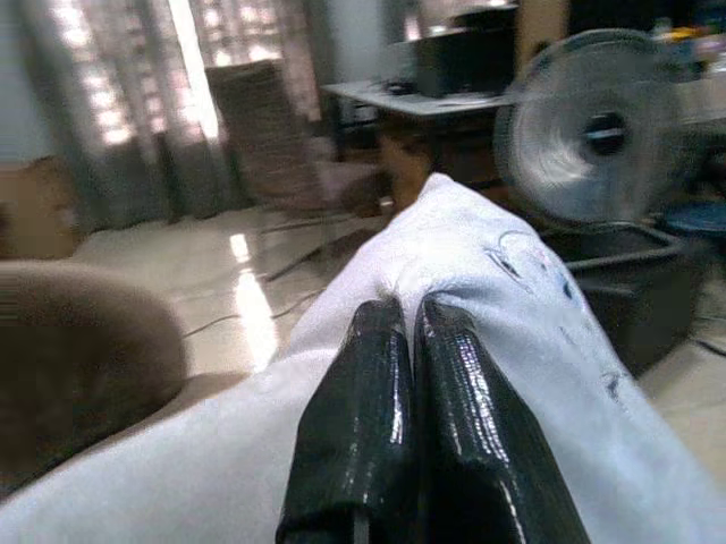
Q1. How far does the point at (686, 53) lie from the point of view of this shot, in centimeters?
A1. ~119.2 cm.

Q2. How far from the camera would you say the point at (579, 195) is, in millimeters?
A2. ~1038 mm.

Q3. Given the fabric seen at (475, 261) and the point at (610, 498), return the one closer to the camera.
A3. The point at (610, 498).

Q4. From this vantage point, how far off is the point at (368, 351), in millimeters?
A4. ~73 mm.

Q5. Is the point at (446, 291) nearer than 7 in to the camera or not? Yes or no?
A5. Yes.

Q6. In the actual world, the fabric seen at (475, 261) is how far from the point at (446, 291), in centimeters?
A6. ~2.8 cm.

